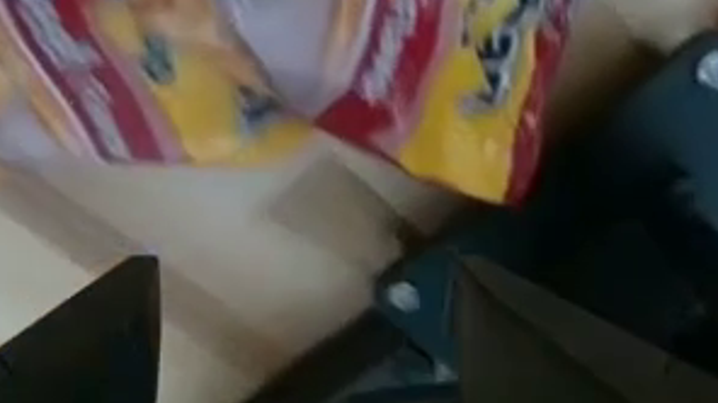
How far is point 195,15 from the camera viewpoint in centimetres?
15.2

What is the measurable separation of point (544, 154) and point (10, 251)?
0.171m

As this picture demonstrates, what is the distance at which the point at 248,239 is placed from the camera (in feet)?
0.858

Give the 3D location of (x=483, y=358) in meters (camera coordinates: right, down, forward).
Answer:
(0.014, 0.018, 0.096)

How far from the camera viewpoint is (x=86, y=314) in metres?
0.082

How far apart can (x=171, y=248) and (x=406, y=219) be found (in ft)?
0.260

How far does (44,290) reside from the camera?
0.257 m

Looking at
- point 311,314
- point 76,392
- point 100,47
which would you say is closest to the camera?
point 76,392

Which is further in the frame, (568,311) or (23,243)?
(23,243)

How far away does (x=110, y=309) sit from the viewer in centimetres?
8.4

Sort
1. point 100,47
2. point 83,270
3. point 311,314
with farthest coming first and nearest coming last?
point 311,314, point 83,270, point 100,47

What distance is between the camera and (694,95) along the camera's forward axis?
0.229 metres

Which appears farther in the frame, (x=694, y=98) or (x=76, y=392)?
(x=694, y=98)

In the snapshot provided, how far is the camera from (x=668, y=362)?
0.261 ft

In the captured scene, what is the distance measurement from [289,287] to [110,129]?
114 millimetres

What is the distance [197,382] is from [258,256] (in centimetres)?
6.3

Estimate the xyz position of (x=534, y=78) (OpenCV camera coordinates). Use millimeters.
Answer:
(40, -29, 190)

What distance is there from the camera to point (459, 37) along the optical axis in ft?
0.551

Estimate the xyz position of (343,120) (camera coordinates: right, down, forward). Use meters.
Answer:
(-0.004, -0.018, 0.170)

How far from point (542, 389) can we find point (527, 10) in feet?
0.370

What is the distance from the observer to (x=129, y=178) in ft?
0.786

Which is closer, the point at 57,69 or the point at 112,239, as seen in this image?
the point at 57,69

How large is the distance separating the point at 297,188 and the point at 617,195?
9.4cm
